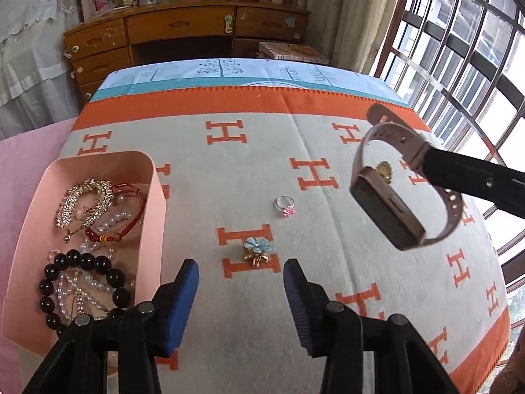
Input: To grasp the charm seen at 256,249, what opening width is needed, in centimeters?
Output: About 2.0 centimeters
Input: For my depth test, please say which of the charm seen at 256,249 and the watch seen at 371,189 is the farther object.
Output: The charm
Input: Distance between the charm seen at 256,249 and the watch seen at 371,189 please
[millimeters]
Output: About 104 millimeters
